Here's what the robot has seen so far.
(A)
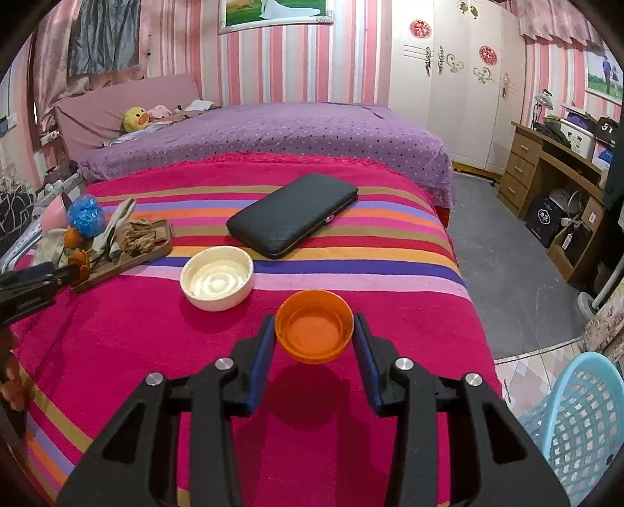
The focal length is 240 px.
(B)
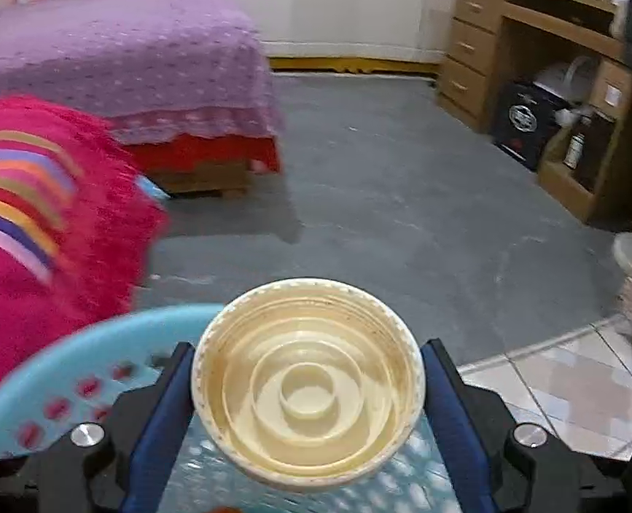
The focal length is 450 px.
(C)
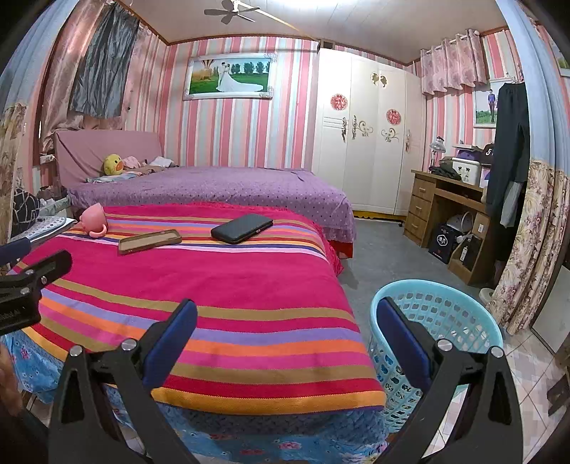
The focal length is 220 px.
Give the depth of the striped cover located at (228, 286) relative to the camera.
308 mm.

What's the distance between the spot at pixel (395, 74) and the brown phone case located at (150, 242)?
3206 mm.

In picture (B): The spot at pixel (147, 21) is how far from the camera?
1014 mm.

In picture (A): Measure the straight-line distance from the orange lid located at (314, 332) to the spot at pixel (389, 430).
74 mm.

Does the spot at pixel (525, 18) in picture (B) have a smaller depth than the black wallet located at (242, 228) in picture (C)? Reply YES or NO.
NO.

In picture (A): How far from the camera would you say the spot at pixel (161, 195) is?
314 mm.

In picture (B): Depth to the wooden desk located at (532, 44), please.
1617 mm.

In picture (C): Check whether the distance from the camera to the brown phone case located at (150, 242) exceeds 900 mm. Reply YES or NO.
NO.

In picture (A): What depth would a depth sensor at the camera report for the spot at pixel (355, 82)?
2139 mm.

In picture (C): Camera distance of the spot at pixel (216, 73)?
2440 mm.

